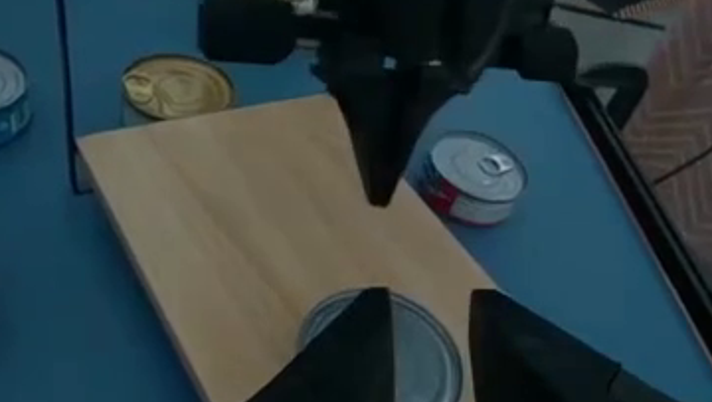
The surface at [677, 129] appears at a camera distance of 183 centimeters.
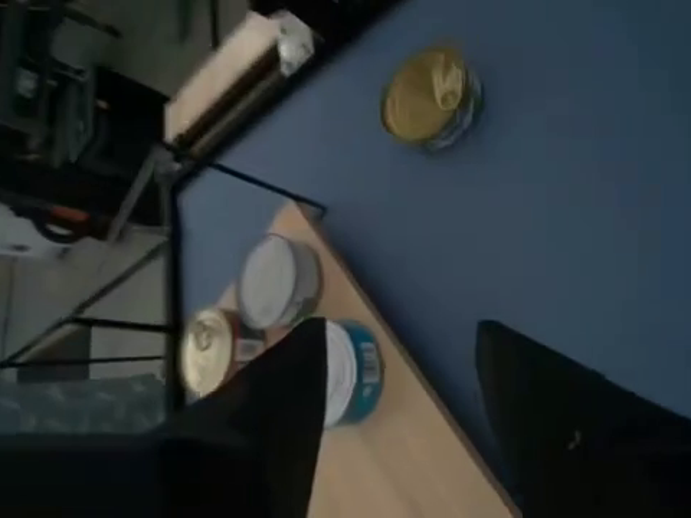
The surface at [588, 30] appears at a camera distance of 35 centimeters.
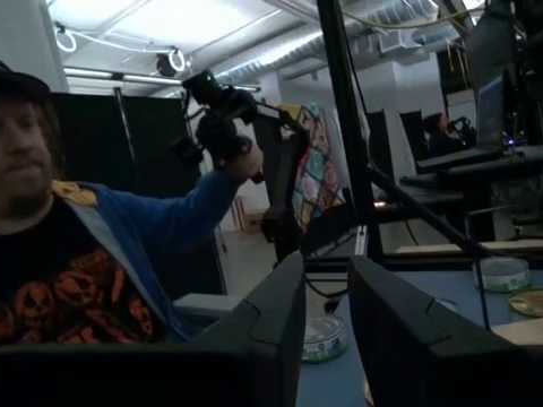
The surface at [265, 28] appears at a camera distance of 469 centimeters.
